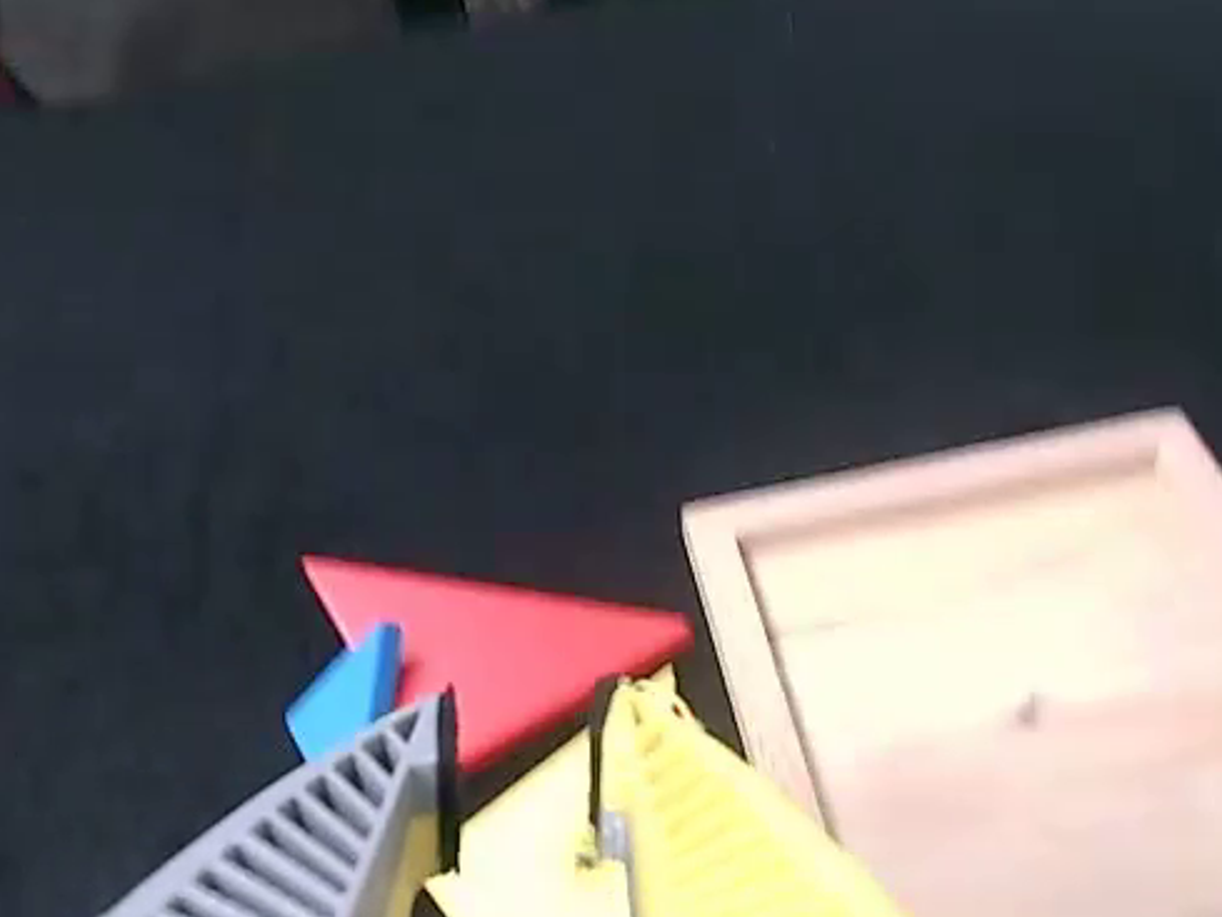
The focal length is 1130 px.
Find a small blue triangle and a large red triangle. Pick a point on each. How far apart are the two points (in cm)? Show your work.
Small blue triangle: pixel (348, 695), depth ≈ 24.8 cm
Large red triangle: pixel (526, 655), depth ≈ 25.4 cm
Gap across the image ≈ 4.0 cm
Depth gap = 25.4 - 24.8 = 0.6 cm
Total distance = √(gap across the image² + depth gap²) = √(4.0² + 0.6²) = 4.0 cm
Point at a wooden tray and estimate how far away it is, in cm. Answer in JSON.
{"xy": [1030, 663], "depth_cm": 23.7}
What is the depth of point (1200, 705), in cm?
22.7
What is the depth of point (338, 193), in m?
0.358
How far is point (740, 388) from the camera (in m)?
0.291
